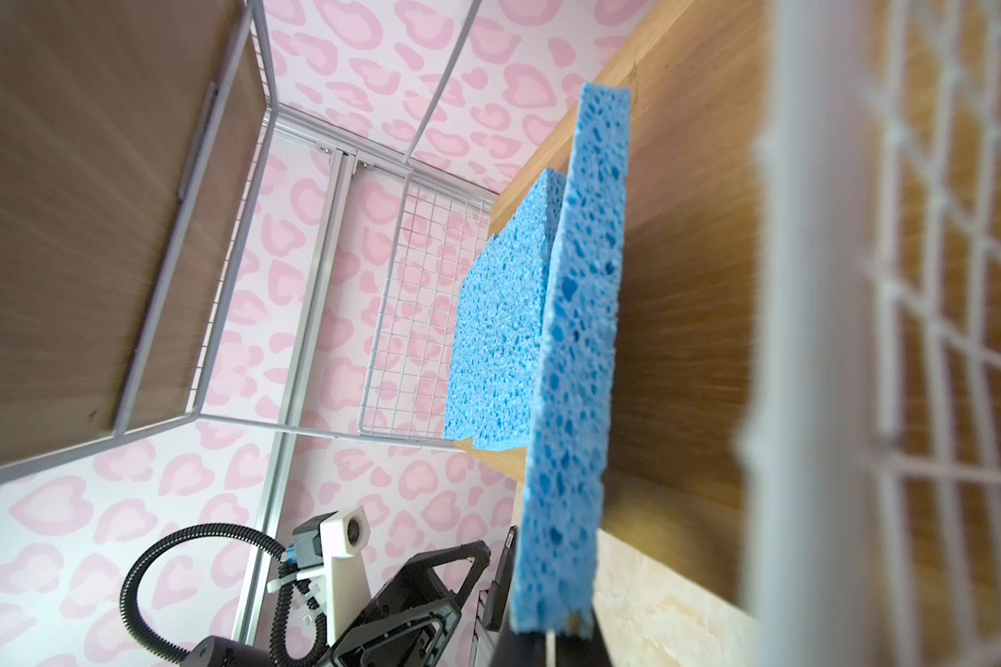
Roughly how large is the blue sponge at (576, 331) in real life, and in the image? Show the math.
Actual size: about 11.1 cm
Opposite edges: (550, 629), (598, 85)
Size in the image = sqrt((598 - 550)^2 + (629 - 85)^2) = 546 px
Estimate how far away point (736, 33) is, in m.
0.11
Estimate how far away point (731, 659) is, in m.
0.33
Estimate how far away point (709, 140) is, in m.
0.11
